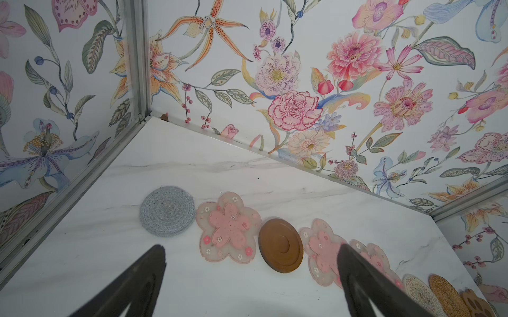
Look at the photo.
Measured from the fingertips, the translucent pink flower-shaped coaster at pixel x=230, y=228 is thirty-three centimetres away.
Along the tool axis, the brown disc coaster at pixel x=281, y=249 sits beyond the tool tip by twenty-one centimetres.
